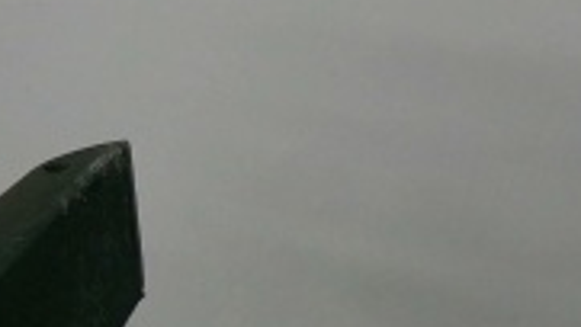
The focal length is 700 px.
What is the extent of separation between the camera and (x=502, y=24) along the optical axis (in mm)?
176

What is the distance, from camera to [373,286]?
13.9 centimetres

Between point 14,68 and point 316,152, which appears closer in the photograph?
point 316,152

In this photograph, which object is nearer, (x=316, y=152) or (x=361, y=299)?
(x=361, y=299)

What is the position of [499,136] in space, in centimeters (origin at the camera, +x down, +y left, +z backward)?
(-0.6, -4.8, -15.6)

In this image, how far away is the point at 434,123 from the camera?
0.526ft

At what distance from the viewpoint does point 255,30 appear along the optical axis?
0.606 feet

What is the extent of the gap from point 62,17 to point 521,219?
0.133 m

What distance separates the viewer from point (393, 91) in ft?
0.548

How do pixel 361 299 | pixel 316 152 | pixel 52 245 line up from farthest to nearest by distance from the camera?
pixel 316 152 > pixel 361 299 > pixel 52 245

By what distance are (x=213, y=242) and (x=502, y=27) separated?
9.1cm

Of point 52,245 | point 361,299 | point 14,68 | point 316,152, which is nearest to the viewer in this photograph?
point 52,245

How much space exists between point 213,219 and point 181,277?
0.56 inches

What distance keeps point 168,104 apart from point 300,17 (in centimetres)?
4.2

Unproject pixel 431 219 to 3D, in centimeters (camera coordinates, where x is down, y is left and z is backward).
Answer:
(1.2, -3.0, -14.6)

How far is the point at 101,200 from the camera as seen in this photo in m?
0.087

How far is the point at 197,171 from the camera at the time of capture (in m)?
0.161

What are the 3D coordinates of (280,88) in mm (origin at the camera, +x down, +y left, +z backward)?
(-19, 2, -172)

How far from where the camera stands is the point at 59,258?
0.077 meters

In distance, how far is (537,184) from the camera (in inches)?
5.80

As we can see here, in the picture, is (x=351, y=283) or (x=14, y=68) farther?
(x=14, y=68)

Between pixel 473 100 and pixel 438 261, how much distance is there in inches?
1.70

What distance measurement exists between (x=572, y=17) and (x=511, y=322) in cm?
8.7
